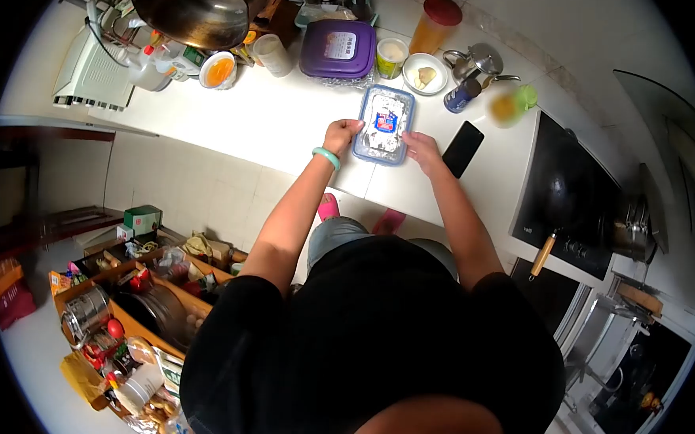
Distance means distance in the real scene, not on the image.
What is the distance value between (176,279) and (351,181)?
0.991 metres

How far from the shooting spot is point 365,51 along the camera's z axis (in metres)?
0.480

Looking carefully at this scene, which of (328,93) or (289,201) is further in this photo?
(328,93)

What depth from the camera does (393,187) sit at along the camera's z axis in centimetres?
63.1

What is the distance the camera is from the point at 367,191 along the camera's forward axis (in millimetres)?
637

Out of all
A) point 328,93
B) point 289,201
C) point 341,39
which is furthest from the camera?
point 328,93

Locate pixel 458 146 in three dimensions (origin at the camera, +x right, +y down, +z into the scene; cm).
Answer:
(42.9, -27.6, 84.7)

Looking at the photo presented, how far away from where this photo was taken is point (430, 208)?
635 mm

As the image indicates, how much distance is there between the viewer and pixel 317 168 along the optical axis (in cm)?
45.1

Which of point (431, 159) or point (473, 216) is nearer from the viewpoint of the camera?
point (473, 216)

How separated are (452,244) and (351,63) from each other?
1.505 ft

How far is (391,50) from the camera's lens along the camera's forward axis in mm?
499

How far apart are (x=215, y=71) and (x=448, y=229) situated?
0.742m

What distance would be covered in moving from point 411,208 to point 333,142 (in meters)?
0.290

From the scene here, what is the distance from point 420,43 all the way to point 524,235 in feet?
2.185

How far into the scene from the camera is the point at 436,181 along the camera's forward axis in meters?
0.483

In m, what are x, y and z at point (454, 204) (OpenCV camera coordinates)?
(0.209, -0.025, 0.441)

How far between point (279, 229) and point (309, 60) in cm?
39.7

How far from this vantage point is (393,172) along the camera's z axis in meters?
0.628

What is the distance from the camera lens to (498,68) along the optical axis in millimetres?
454

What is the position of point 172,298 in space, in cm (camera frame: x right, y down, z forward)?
(-74.9, 34.3, 79.6)

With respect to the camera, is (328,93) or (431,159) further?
(328,93)

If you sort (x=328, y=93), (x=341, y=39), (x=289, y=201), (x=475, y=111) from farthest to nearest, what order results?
1. (x=475, y=111)
2. (x=328, y=93)
3. (x=341, y=39)
4. (x=289, y=201)
